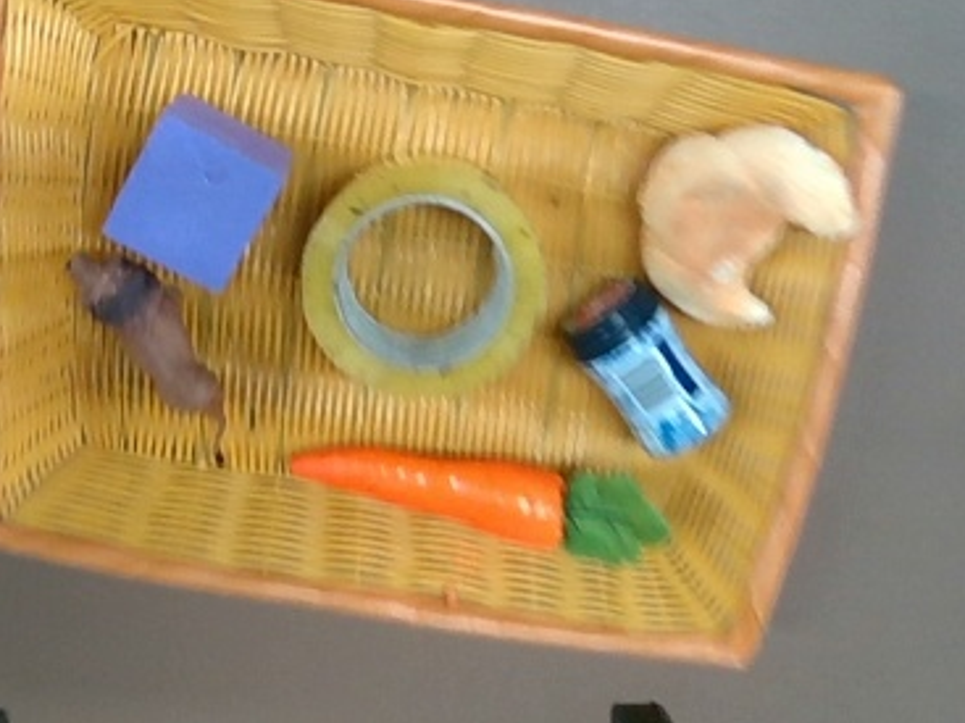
Q1. Tell me which is closer to the gripper: the yellow-orange woven tray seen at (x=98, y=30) or the purple block.
A1. the purple block

Q2. Where does the carrot seen at (x=508, y=498) sit laterally compared with the fingertips?
A2. 79 millimetres to the right

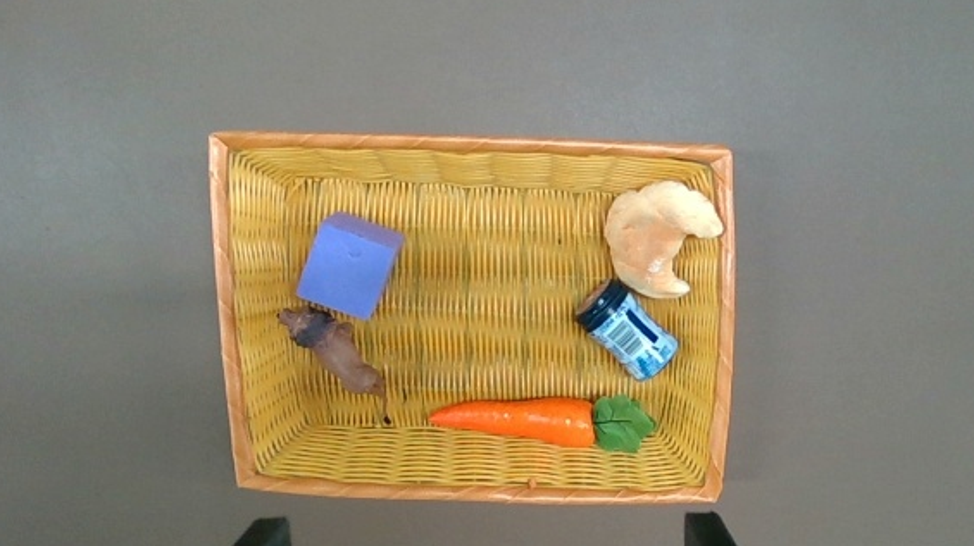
Q3. Where does the purple block sit laterally compared with the fingertips?
A3. 125 millimetres to the left

